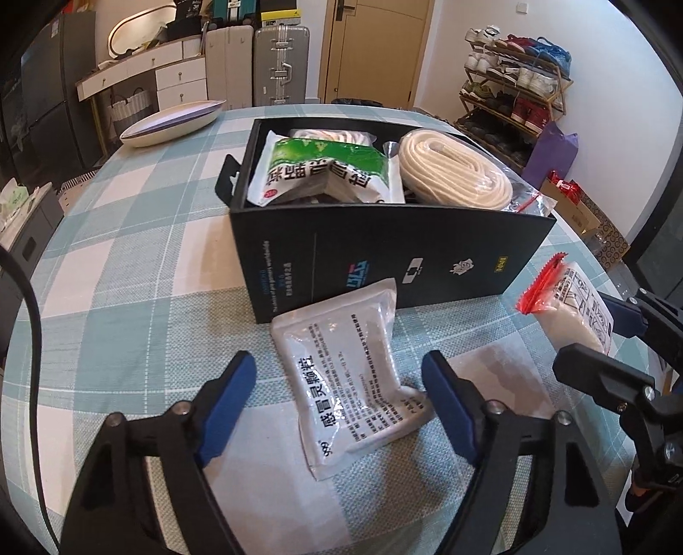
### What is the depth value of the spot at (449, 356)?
I'd estimate 13.8 centimeters.

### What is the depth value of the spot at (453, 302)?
I'd estimate 16.2 centimeters.

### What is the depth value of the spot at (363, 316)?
I'd estimate 12.2 centimeters.

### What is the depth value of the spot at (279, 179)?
I'd estimate 10.6 centimeters.

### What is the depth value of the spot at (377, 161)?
I'd estimate 12.6 centimeters.

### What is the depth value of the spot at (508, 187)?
I'd estimate 12.8 centimeters.

